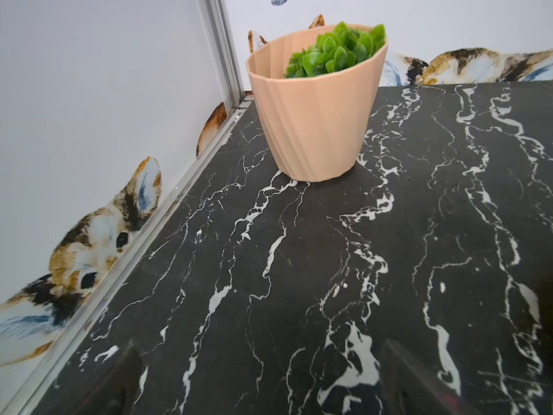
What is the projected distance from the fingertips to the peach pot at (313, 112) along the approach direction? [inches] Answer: 6.7 in
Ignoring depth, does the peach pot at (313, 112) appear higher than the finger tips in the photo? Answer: yes
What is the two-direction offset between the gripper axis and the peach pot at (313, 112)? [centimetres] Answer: 4.5 cm to the right and 6.6 cm up
